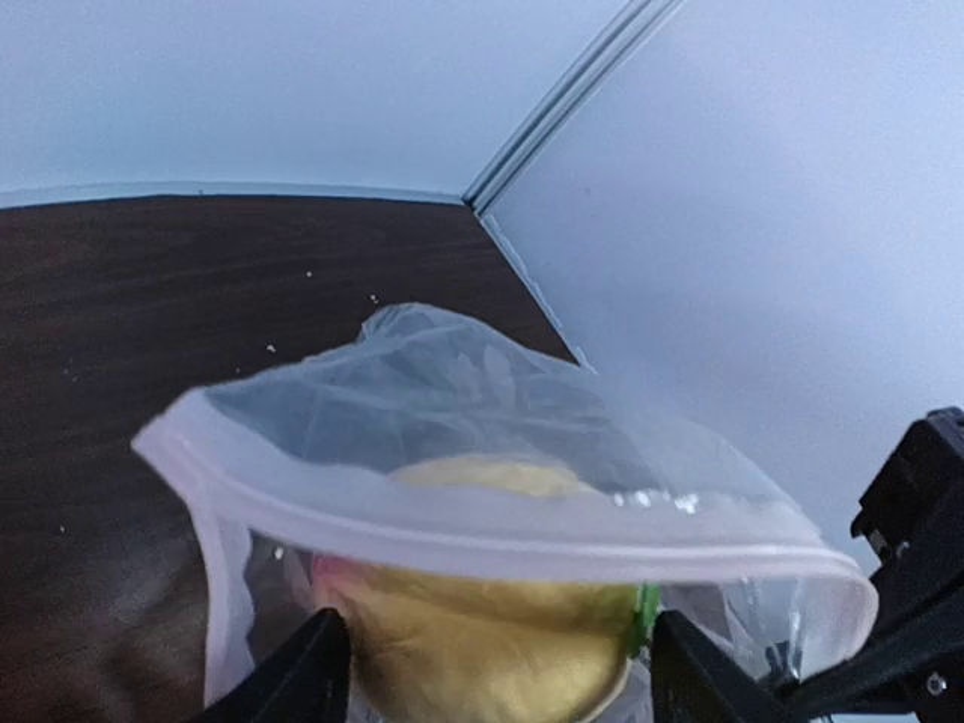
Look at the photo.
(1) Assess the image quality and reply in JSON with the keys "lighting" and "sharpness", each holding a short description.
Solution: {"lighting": "dim, with a cool bluish cast", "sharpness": "soft and somewhat grainy"}
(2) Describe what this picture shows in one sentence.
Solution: A gripper's dark fingers reach toward a clear plastic bag holding a yellowish object, on a dark wood-look surface enclosed by pale walls.
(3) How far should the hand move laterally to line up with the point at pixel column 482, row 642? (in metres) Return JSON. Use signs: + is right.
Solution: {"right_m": -0.003}
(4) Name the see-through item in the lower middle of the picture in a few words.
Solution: An open clear plastic bag
